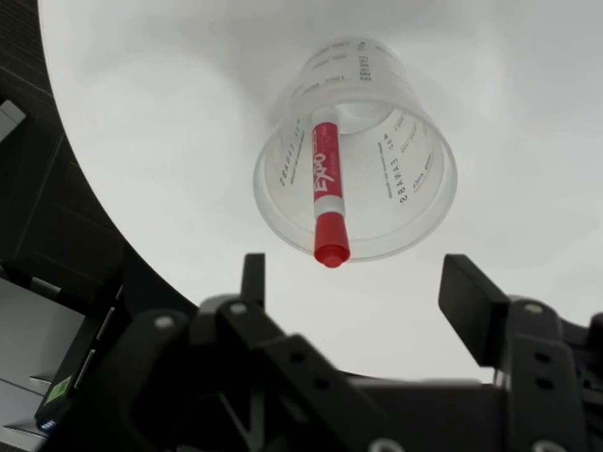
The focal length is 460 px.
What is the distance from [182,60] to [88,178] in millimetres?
129

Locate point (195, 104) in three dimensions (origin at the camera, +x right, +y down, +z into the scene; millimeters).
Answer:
(-72, -83, 309)

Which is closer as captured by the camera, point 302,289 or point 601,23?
point 601,23

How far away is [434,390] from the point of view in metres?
0.096

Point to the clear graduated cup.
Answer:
[374,166]

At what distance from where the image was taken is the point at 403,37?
27.8cm

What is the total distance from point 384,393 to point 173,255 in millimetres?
341

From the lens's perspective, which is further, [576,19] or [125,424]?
[576,19]

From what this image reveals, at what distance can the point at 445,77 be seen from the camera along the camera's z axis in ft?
0.964

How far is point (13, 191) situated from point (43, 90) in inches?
14.37

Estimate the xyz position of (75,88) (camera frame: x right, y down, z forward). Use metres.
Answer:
(-0.151, -0.092, 0.299)

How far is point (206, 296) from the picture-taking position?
0.449m

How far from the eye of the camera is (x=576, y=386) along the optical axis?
9.1 cm

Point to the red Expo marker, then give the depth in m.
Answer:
[328, 173], 0.258 m

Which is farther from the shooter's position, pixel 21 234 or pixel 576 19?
pixel 21 234

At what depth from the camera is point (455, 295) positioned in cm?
15.8

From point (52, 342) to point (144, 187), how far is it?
1.282m

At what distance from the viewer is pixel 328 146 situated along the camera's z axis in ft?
0.900

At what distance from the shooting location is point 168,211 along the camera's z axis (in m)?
0.374
